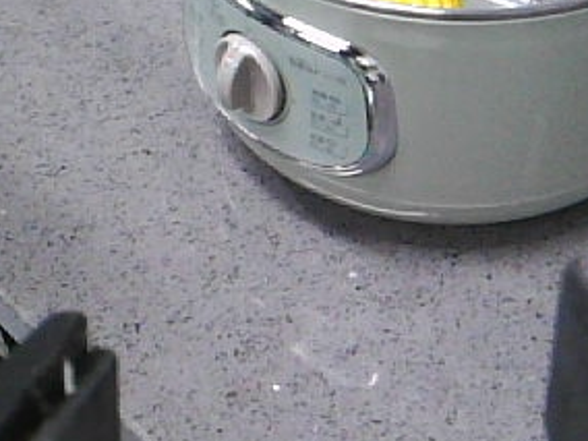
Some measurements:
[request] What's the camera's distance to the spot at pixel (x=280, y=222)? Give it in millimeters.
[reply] 474 mm
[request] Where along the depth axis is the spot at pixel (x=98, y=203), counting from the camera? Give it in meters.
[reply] 0.488 m
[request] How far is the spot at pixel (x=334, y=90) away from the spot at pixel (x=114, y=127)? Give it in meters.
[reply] 0.171 m
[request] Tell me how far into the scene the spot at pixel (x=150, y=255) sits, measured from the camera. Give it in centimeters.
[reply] 46.6 cm
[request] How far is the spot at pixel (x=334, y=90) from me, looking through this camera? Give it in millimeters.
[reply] 387 mm
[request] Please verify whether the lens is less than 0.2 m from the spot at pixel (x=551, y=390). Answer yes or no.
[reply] Yes
